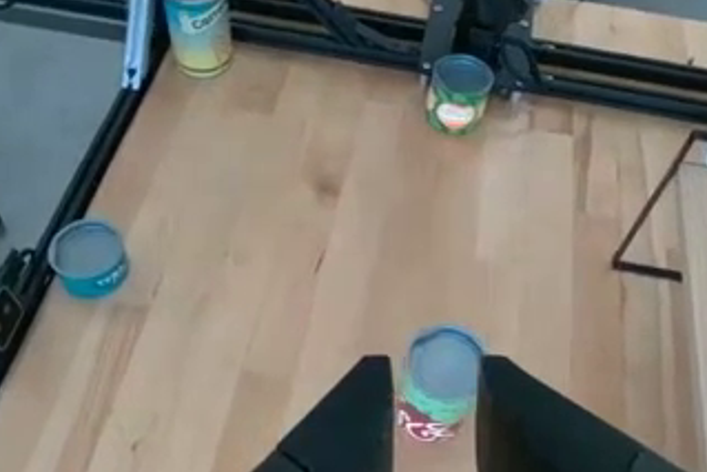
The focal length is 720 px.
Which of the green-labelled can at pixel (464,78) or the pink-labelled can at pixel (437,391) would a wiper moving upward from the image's bottom border reach sooner?
The pink-labelled can
To centre the green-labelled can at pixel (464,78) in view, should the wrist camera pan left or right?
Right
With 12 o'clock as straight ahead, which is closer to the direction of the green-labelled can at pixel (464,78) for a viewer at the camera looking where it looks: 3 o'clock or 9 o'clock?
3 o'clock
